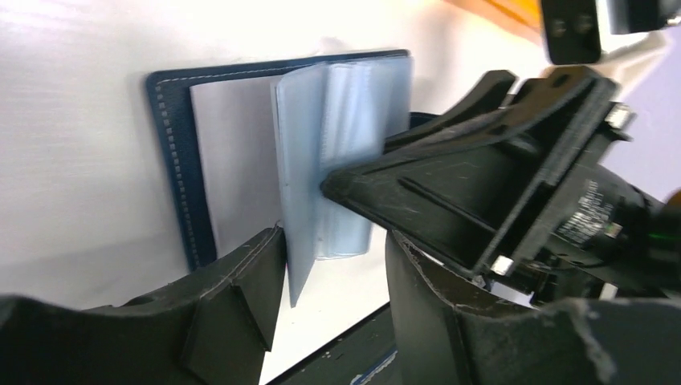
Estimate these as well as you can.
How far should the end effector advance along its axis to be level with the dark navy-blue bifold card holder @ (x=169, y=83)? Approximately 2.8 cm.
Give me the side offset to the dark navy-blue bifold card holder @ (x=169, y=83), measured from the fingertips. Left: 5.9 cm.
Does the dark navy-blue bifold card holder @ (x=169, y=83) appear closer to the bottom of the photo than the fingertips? No.
